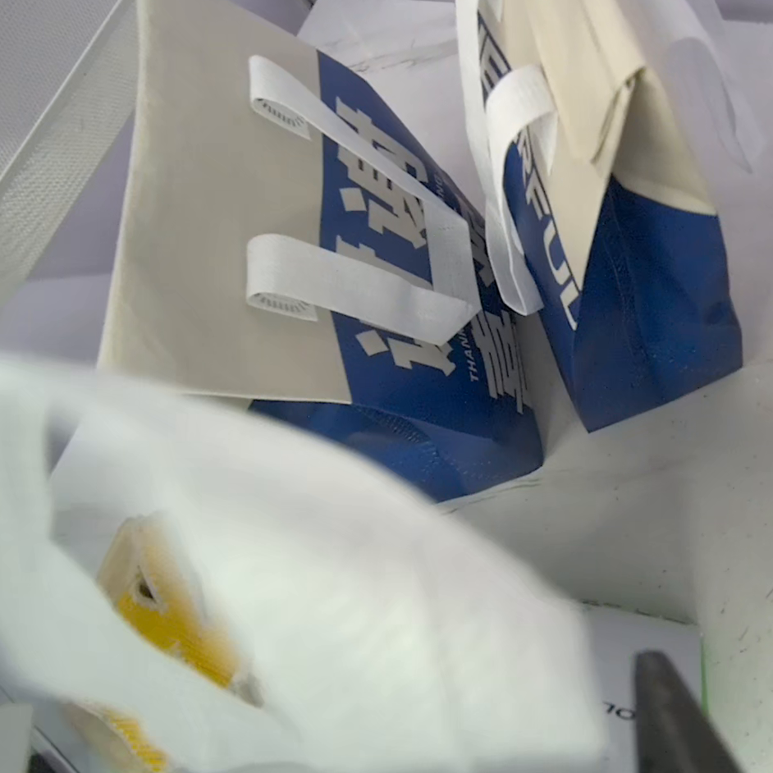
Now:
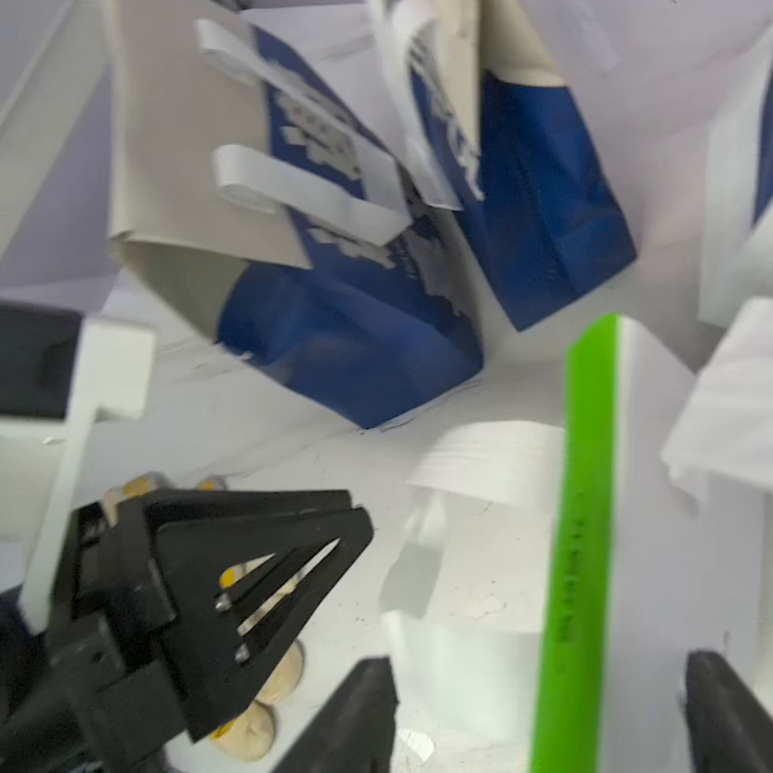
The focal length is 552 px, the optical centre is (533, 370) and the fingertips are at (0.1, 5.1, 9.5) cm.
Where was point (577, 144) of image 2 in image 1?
[708, 272]
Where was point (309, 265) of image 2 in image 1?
[348, 394]
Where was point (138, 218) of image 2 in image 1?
[128, 354]
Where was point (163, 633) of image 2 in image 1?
out of view
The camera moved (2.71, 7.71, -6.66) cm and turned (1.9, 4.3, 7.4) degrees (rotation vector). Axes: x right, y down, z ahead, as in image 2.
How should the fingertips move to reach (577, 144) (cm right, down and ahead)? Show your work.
Same point in image 1: (708, 272)
Lens distortion: small, but non-square pixels can throw off triangulation
Depth ≈ 30.5 cm
Right of the camera ≈ 2.4 cm
Down from the camera ≈ -11.6 cm
Offset = (right, down, depth) - fingertips = (2.4, -11.6, 30.5) - (0.1, 5.1, 9.5) = (2.3, -16.7, 21.0) cm
Between the fingers? no
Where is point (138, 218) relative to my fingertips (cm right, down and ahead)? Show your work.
Same point in image 1: (128, 354)
Lens distortion: small
With the camera's turn undone = (128, 354) rotated by (-1.9, -4.3, -7.4) degrees = (63, 430)
Parallax in y = 430 - 218 = 212 px
Pixels from centre = 430 - 370 = 60 px
Depth = (focal length · move down - pixels from centre · move ahead) / parallax = (552 · 7.71 - 60 · (-6.66)) / 212 = (4255.92 - (-399.6)) / 212 = 4655.52 / 212 = 22.0 cm
Right of the camera ≈ -15.8 cm
Down from the camera ≈ -5.6 cm
Offset = (right, down, depth) - fingertips = (-15.8, -5.6, 22.0) - (0.1, 5.1, 9.5) = (-15.9, -10.7, 12.5) cm
Between the fingers? no
